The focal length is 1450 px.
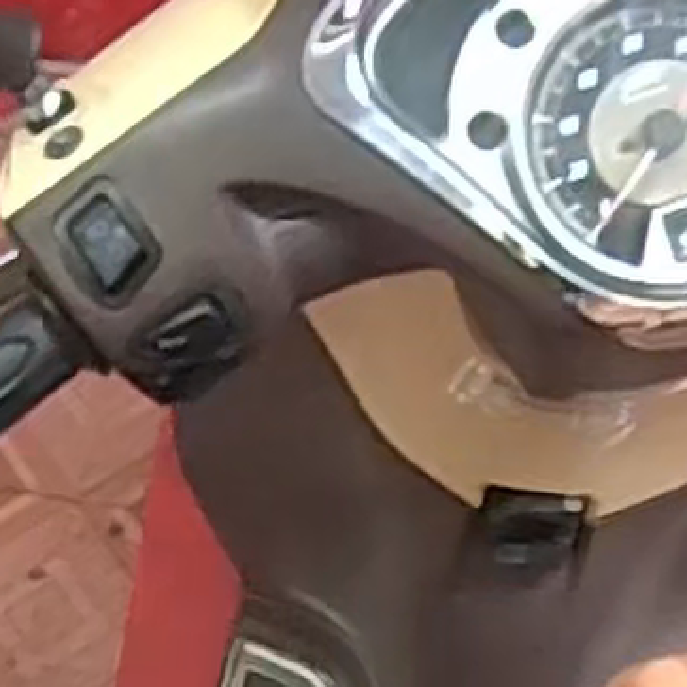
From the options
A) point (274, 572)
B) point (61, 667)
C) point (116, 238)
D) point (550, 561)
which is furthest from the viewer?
point (61, 667)

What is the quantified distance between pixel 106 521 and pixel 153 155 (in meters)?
1.233

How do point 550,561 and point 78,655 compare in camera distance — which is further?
point 78,655

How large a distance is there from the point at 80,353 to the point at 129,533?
118.8cm

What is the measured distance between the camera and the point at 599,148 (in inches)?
19.18

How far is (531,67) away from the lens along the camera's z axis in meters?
0.478

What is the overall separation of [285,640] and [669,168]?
0.715m

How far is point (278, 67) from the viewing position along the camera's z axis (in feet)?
1.549

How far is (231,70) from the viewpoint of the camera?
472 mm

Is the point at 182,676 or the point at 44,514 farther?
the point at 44,514

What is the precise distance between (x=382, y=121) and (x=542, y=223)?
6.2 cm

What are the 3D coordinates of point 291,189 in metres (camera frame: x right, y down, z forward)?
(-0.017, -0.050, 0.481)

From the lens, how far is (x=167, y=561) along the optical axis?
57.95 inches

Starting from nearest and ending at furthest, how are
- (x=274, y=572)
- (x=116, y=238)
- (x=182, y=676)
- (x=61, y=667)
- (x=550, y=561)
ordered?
(x=116, y=238), (x=550, y=561), (x=274, y=572), (x=182, y=676), (x=61, y=667)

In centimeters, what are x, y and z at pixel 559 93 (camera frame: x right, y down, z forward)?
(7.0, -8.1, 48.7)

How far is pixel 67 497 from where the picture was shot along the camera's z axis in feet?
5.639

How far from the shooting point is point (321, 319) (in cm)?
79.9

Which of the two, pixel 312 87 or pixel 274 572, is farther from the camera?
pixel 274 572

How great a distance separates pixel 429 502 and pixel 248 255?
0.435 metres

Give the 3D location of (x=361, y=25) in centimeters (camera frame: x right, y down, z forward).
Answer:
(0.5, -10.0, 46.8)

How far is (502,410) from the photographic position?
32.57 inches

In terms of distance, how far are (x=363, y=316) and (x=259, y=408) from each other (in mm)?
227

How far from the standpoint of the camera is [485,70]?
0.479 m
